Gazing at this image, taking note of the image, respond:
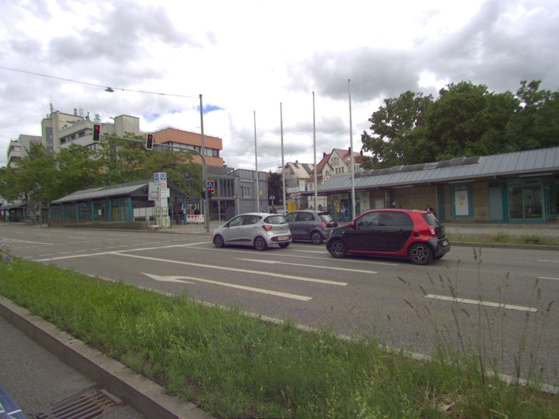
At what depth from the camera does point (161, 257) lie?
11.9 metres

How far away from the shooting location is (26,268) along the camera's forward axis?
7913 mm

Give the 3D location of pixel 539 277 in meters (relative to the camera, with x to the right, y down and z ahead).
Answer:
(5.60, 1.42, 7.81)

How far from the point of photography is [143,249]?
15.1 metres

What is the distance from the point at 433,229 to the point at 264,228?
6.17 m

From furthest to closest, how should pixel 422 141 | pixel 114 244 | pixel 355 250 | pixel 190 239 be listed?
pixel 422 141 > pixel 190 239 > pixel 114 244 > pixel 355 250

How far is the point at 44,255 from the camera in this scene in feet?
43.3

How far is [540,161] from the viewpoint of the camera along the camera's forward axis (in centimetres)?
2372

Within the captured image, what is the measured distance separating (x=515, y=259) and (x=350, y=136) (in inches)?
401

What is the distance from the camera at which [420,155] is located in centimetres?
4542

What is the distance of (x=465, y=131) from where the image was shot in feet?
135

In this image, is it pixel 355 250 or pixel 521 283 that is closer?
pixel 521 283

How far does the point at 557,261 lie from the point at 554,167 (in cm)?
1367

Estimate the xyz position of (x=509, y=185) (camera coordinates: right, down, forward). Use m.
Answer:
(15.44, -1.58, 24.24)

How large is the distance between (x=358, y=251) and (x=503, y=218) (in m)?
18.4

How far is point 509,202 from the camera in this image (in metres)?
24.0

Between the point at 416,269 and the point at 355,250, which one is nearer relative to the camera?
the point at 416,269

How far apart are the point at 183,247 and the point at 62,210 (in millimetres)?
33751

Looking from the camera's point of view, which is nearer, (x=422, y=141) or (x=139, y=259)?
(x=139, y=259)

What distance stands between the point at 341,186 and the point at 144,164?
32523 mm

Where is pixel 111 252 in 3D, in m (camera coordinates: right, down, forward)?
(-6.74, 1.68, 13.67)

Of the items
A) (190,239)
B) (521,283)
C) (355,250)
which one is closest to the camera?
(521,283)

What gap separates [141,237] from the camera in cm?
2318
